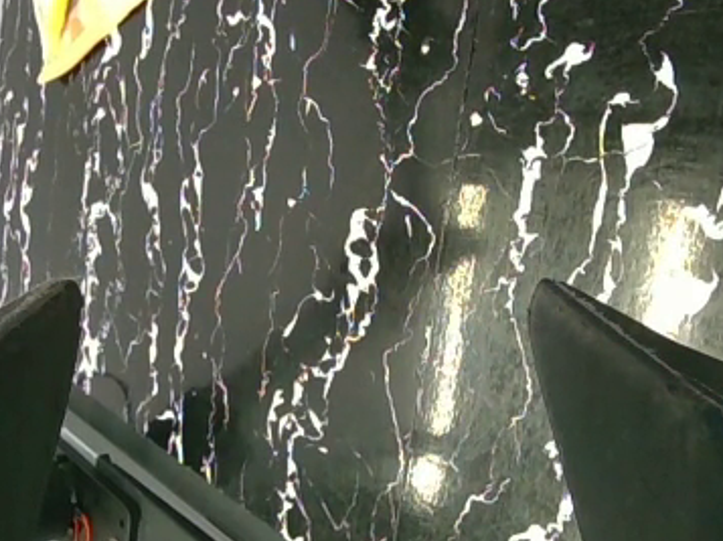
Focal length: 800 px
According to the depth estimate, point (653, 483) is 10.2 cm from the camera.
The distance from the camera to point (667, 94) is 31.3 cm.
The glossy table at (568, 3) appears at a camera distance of 33.9 cm.
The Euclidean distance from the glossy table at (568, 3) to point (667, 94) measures 6.1 cm.
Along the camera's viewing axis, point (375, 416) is 42.9 cm out.
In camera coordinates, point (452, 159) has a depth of 38.5 cm.
